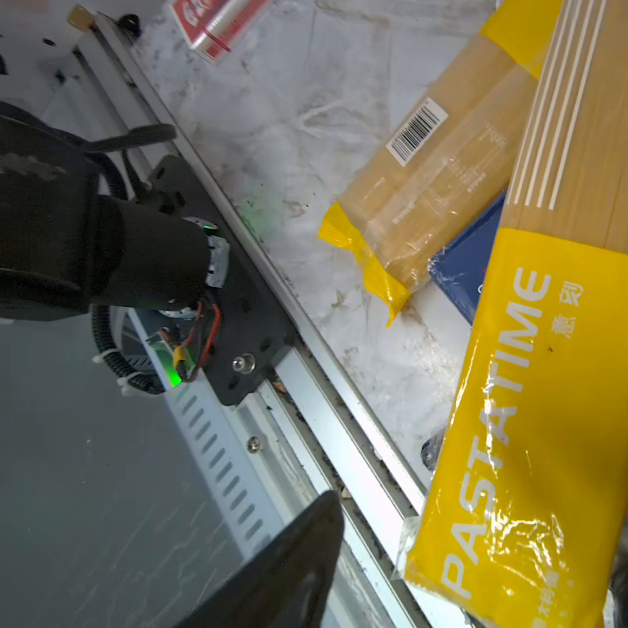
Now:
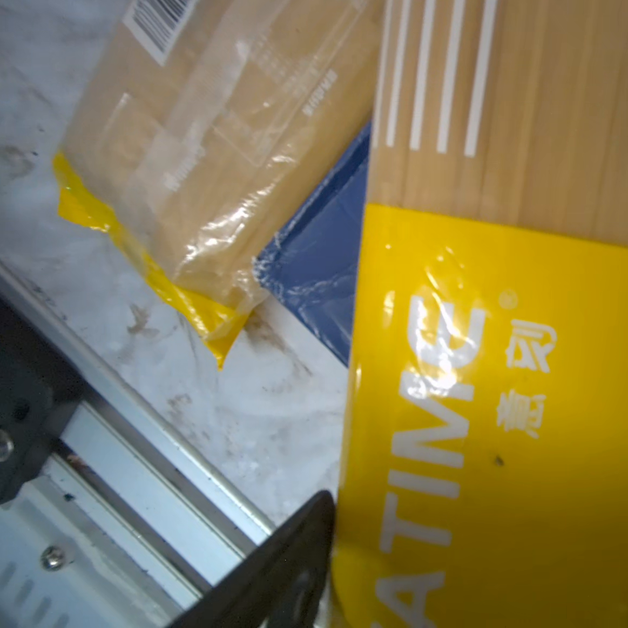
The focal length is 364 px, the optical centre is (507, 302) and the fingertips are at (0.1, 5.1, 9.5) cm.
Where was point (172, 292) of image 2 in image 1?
[379, 276]
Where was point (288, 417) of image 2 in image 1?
[415, 366]
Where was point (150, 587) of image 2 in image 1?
[303, 476]
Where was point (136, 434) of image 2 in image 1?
[320, 371]
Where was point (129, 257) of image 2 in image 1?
[358, 258]
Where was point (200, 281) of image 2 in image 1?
[395, 271]
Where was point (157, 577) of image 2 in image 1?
[308, 471]
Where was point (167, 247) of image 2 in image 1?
[385, 252]
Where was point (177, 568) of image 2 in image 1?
[322, 466]
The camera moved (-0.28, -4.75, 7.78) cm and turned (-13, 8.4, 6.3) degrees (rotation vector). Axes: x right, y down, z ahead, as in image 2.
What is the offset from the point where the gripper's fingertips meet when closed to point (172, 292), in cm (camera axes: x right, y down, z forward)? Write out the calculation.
Match in image 1: (379, 276)
Lens distortion: small
Without the rotation = (379, 276) rotated by (13, -8.4, -6.3) degrees = (301, 205)
Parallax in x = 301 - 172 = 129 px
Pixels from centre = 301 - 507 = -206 px
Depth = (focal length · move right - pixels from centre · move ahead) / parallax = (364 · (-0.28) - (-206) · 7.78) / 129 = (-101.92 - (-1602.68)) / 129 = 1500.76 / 129 = 11.6 cm
Right of the camera = (x - centre x) · depth / focal length = (172 - 507) · 11.6 / 364 = -10.7 cm
Down from the camera = (y - centre y) · depth / focal length = (292 - 302) · 11.6 / 364 = -0.3 cm
From the fingertips = (right, down, depth) - fingertips = (-10.7, -0.3, 11.6) - (0.1, 5.1, 9.5) = (-10.8, -5.4, 2.1) cm
Between the fingers? no
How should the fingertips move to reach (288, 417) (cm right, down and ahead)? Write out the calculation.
Match in image 1: (415, 366)
Lens distortion: small
Without the rotation = (415, 366) rotated by (13, -8.4, -6.3) degrees = (361, 297)
Parallax in y = 297 - 417 = -120 px
Pixels from centre = 297 - 302 = -5 px
Depth = (focal length · move down - pixels from centre · move ahead) / parallax = (364 · (-4.75) - (-5) · 7.78) / (-120) = (-1729 - (-38.9)) / (-120) = -1690.1 / (-120) = 14.1 cm
Right of the camera ≈ -8.5 cm
Down from the camera ≈ 4.2 cm
From the fingertips = (right, down, depth) - fingertips = (-8.5, 4.2, 14.1) - (0.1, 5.1, 9.5) = (-8.6, -0.9, 4.6) cm
Between the fingers? no
